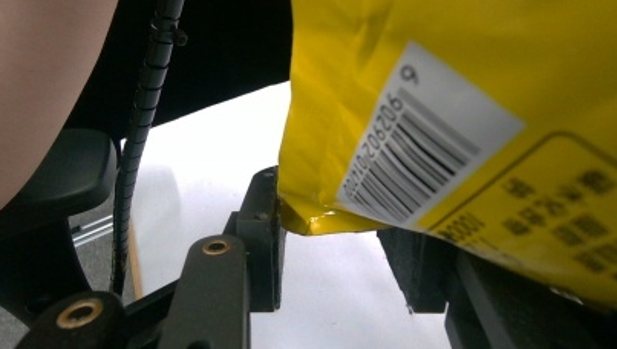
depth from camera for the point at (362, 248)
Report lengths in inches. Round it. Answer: approximately 9 in
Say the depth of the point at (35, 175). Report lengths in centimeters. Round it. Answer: approximately 22 cm
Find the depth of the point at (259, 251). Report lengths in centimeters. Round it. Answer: approximately 8 cm
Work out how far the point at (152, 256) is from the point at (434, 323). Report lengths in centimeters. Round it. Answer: approximately 21 cm
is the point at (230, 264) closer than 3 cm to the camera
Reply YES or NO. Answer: NO
